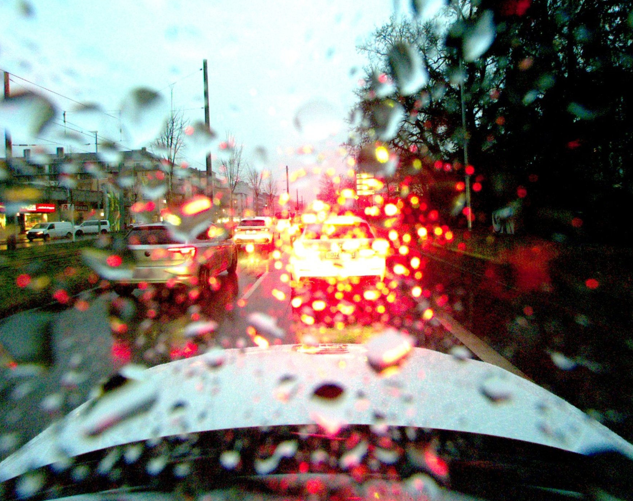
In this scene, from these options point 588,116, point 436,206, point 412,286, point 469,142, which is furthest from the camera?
point 436,206

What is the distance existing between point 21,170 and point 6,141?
49.2ft

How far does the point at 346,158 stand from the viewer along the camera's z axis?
115 ft

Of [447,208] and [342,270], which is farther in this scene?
[447,208]

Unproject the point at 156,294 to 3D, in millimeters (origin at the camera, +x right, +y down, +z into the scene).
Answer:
(-2813, 743, 6284)

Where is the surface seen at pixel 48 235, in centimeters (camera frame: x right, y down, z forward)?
(-2997, -169, 3917)

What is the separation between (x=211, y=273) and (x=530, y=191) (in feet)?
28.1

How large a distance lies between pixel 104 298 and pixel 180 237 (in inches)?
64.4

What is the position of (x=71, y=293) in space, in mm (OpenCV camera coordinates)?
(-4425, 754, 6429)

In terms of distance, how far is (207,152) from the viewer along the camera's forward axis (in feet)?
61.4

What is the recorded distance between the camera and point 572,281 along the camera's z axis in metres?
6.47

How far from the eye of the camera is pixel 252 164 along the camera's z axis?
33.9 m

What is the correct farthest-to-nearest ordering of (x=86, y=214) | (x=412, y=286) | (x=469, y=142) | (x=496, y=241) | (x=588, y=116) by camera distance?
(x=86, y=214) > (x=469, y=142) > (x=496, y=241) > (x=588, y=116) > (x=412, y=286)

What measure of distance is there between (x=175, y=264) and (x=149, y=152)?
904 cm

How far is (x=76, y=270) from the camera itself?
9819 mm

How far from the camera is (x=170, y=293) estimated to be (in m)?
6.31

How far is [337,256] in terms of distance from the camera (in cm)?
630

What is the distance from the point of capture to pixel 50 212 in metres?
50.2

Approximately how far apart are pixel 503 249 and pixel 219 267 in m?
6.89

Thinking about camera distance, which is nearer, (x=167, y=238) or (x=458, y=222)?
(x=167, y=238)

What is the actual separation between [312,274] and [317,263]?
0.21m

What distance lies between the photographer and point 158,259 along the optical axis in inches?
248

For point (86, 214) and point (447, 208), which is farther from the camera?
point (86, 214)
